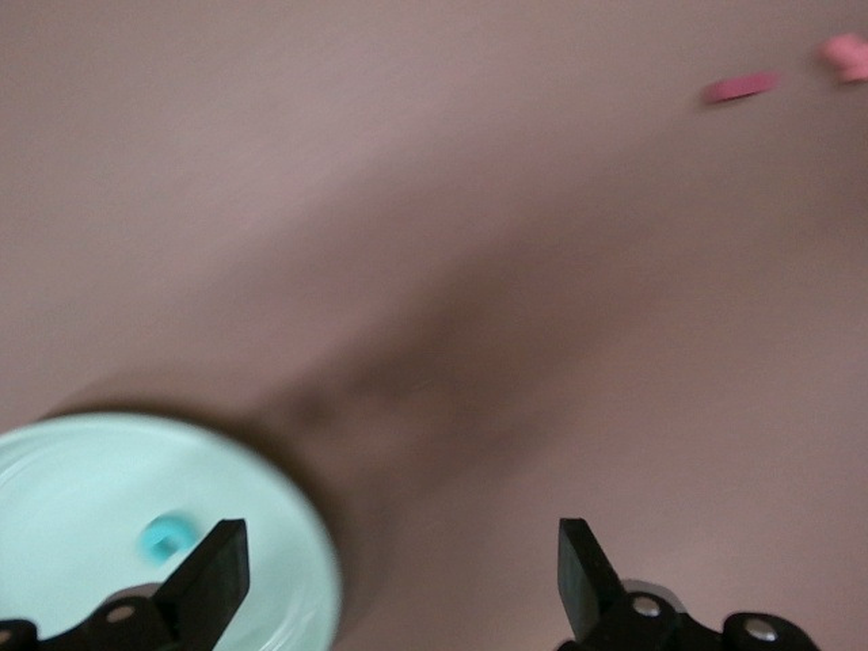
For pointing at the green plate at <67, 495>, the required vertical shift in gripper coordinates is down.
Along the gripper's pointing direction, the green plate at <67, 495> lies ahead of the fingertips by 7.9 cm.
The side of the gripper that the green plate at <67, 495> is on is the left.
